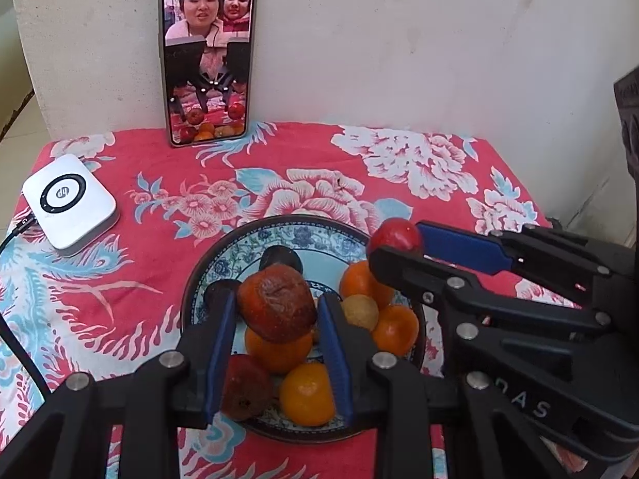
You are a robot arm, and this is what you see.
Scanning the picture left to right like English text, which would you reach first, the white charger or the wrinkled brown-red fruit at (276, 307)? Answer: the white charger
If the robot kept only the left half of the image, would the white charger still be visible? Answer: yes
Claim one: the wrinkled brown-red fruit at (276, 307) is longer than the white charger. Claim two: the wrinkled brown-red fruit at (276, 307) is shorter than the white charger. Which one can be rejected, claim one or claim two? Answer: claim one
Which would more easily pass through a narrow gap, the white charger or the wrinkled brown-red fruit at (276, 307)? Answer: the wrinkled brown-red fruit
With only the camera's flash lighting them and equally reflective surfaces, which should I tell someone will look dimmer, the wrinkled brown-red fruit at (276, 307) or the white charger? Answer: the white charger
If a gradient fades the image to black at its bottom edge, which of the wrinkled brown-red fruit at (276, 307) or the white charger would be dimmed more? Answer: the wrinkled brown-red fruit
